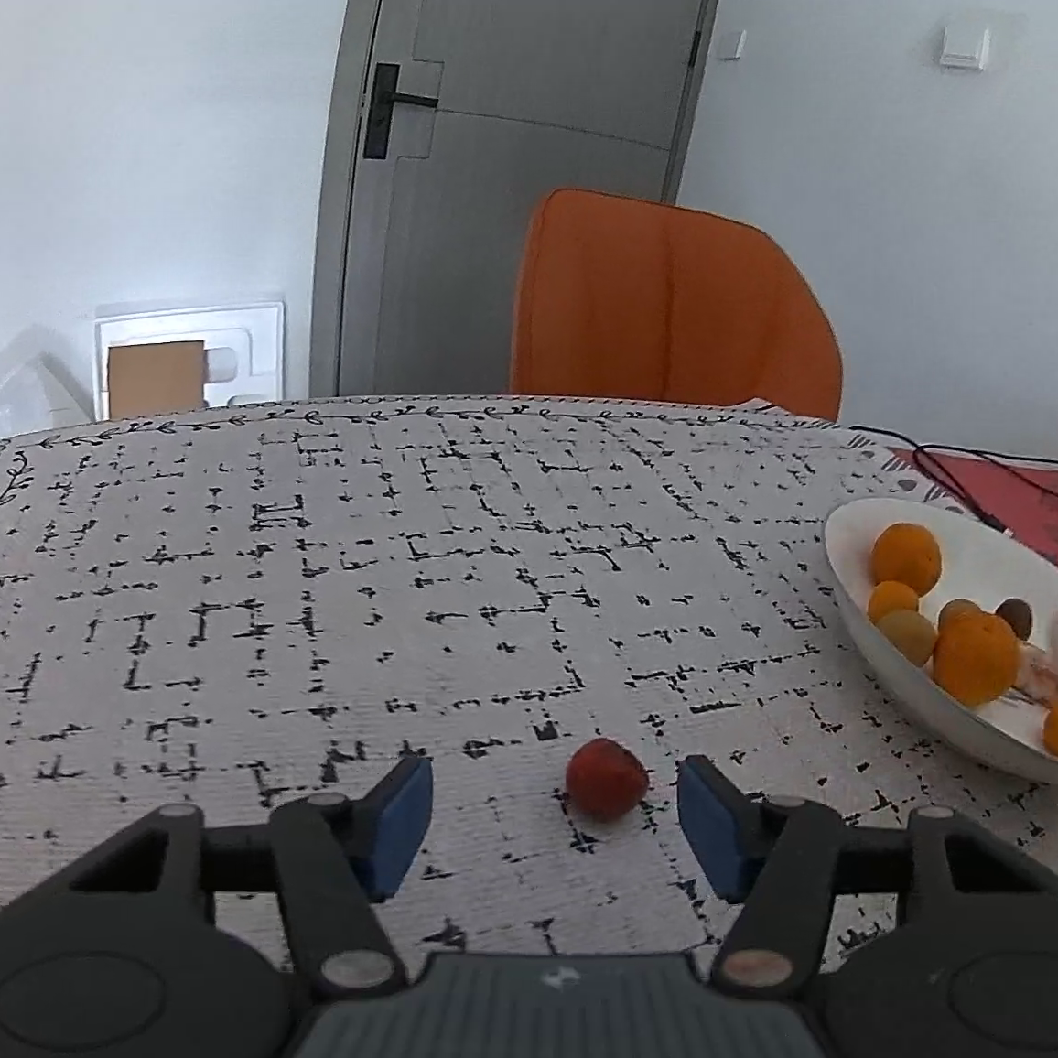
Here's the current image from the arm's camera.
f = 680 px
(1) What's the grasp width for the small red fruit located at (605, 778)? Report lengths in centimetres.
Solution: approximately 2.3 cm
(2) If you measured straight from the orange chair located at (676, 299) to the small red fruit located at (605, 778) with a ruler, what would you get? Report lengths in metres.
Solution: approximately 0.721 m
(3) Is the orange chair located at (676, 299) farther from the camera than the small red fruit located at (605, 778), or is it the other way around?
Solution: the orange chair
